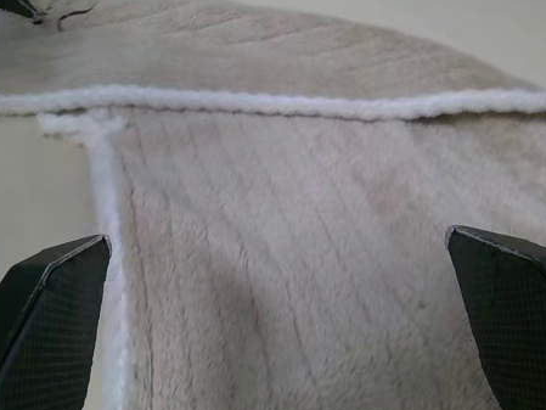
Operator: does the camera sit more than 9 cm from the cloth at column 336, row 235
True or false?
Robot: true
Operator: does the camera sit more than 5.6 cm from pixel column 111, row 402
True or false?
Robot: true
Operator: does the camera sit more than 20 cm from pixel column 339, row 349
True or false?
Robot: false
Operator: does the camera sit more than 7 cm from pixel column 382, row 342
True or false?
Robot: true
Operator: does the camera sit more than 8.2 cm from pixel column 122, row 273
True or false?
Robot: true
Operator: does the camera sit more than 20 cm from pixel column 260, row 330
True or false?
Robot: false
